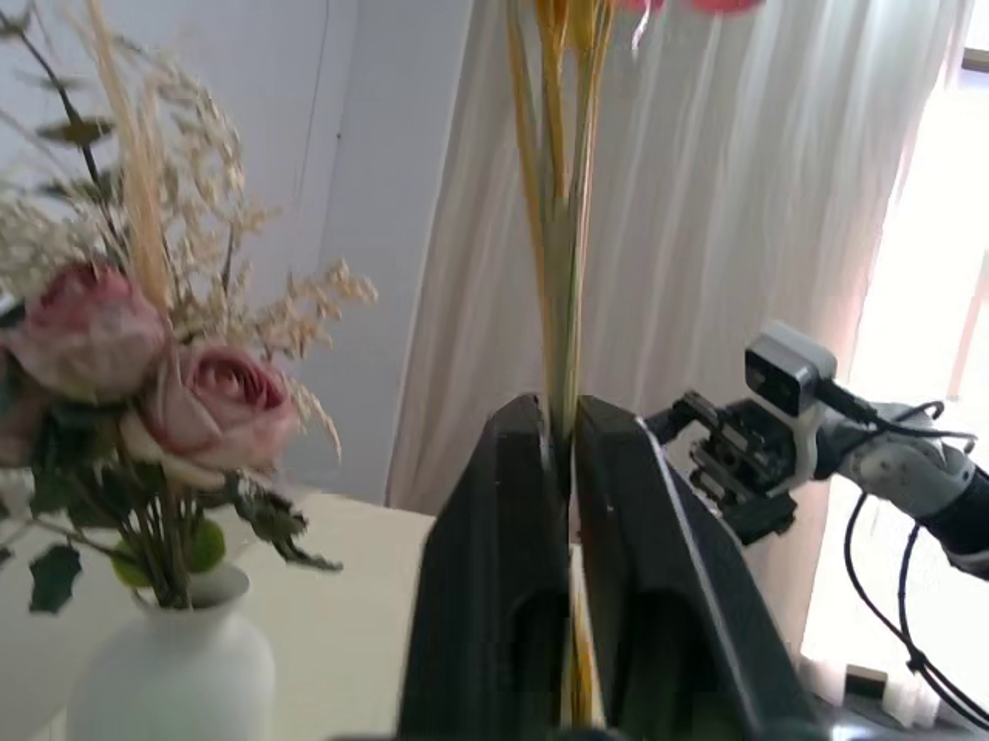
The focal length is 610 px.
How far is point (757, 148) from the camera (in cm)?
124.6
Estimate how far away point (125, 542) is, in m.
0.241
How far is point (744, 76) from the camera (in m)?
1.219
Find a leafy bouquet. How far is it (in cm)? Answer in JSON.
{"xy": [149, 409], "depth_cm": 19.3}
